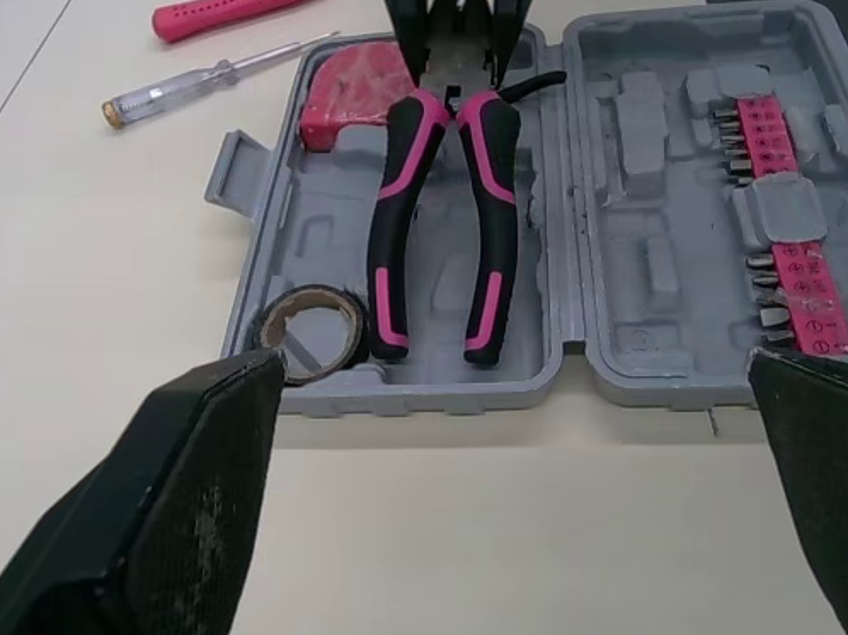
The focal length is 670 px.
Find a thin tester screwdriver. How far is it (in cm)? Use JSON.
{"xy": [169, 94], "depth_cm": 34.9}
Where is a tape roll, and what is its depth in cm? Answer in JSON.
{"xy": [271, 332], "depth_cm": 24.5}
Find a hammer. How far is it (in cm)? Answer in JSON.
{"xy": [247, 0], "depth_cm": 38.3}
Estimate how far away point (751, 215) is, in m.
0.245
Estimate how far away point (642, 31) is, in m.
0.310
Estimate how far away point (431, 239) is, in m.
0.272
